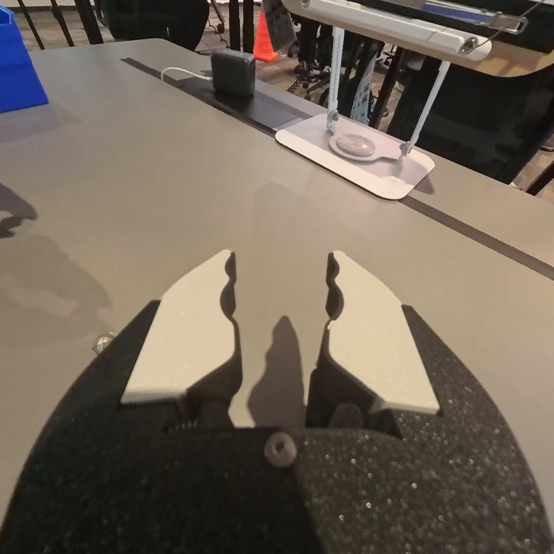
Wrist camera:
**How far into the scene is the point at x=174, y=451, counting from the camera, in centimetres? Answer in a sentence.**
The range from the camera to the point at x=174, y=451 is 5.0 cm.

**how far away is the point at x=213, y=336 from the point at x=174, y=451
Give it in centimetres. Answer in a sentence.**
distance from the point at x=174, y=451 to the point at x=213, y=336 is roughly 3.2 cm

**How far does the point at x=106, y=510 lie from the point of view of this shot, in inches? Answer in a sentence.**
The distance from the camera to the point at x=106, y=510 is 1.7 in.

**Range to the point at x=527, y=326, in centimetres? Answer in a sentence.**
Looking through the camera, the point at x=527, y=326 is about 23.8 cm away.

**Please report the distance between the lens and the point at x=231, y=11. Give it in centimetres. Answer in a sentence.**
The depth of the point at x=231, y=11 is 198.0 cm.

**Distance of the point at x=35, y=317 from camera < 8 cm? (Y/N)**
N.

